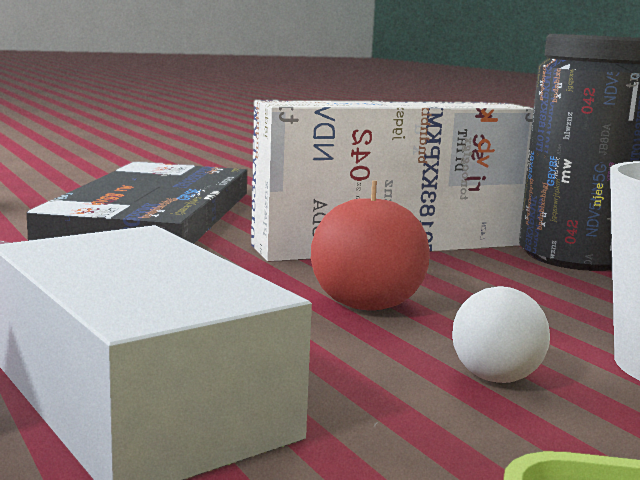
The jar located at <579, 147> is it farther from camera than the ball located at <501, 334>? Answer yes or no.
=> Yes.
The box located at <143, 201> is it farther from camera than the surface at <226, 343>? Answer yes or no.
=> Yes.
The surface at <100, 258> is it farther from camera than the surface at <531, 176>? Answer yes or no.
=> No.
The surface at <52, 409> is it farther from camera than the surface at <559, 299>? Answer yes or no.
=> No.
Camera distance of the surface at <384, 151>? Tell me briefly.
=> Roughly 49.8 centimeters from the viewpoint.
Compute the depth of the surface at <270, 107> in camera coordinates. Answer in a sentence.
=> The surface at <270, 107> sits about 46.8 centimeters away.
